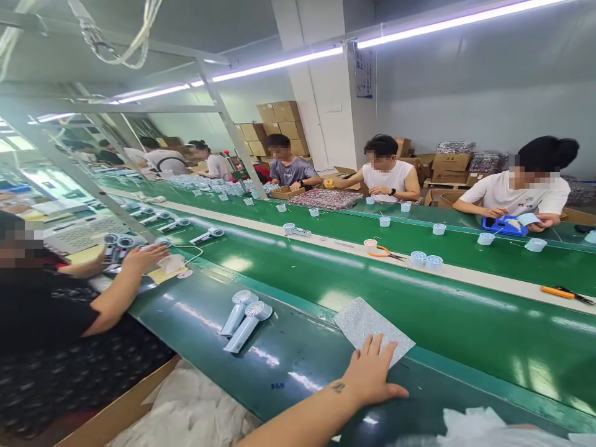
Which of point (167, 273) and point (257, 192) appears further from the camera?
point (257, 192)

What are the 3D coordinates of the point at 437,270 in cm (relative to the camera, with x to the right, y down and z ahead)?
(49.2, 22.4, 60.0)

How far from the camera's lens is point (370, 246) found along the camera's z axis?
803mm

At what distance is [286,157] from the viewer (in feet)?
6.70

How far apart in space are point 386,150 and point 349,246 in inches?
34.48

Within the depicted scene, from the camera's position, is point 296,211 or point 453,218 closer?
point 453,218

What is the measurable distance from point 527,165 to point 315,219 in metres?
1.20

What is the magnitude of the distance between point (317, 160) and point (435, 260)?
3.92m

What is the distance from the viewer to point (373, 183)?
1.42 m

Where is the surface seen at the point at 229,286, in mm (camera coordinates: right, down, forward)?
(-258, 337, 902)

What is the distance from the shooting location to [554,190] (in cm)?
64.0

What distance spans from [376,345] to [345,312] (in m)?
0.18

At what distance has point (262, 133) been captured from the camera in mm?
4189

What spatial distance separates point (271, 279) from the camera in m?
0.81

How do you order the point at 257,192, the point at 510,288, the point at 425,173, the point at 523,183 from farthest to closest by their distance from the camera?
1. the point at 425,173
2. the point at 257,192
3. the point at 523,183
4. the point at 510,288

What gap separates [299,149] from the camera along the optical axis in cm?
407.7

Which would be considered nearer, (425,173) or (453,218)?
(453,218)

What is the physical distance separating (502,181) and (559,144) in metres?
0.33

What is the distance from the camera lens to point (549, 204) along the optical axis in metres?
0.69

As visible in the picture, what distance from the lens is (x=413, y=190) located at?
1201 mm

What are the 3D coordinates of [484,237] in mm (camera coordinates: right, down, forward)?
(820, 83, 687)

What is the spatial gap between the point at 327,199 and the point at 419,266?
898mm

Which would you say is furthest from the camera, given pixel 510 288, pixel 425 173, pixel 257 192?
pixel 425 173
